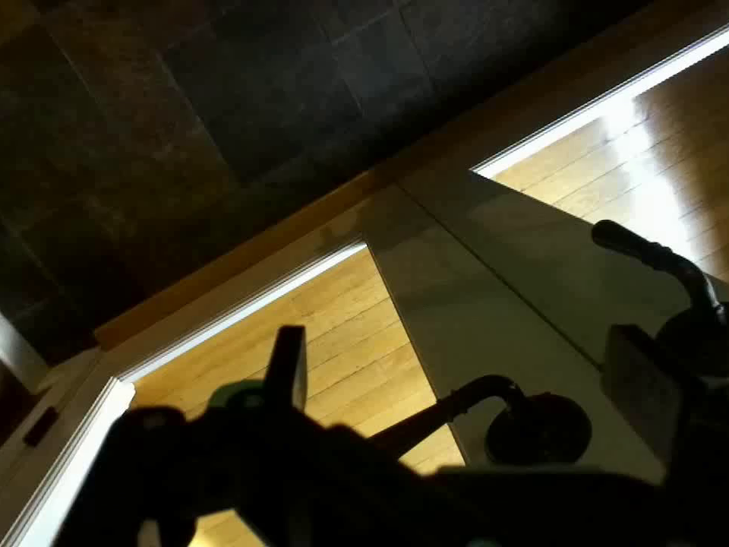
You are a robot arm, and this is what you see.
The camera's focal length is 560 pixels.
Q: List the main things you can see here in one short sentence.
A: I can see dark tiles, light wooden flooring, white trim, a pale panel with a seam, and two dark curved handles with round bases.
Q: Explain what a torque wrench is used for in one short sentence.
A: A torque wrench is used to tighten a fastener to a set torque.
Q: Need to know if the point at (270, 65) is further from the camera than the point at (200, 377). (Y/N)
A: N
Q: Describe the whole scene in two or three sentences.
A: The view is tilted, with dark tiles across the top and sunlit wooden planks showing in two areas below. A pale panel with a dark seam runs between the wooden areas, and two dark curved handles on round bases are near it. Black, shadowy shapes fill much of the bottom edge.
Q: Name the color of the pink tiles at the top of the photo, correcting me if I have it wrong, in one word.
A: Dark
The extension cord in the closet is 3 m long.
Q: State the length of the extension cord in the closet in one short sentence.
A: The extension cord in the closet is 3 m long.
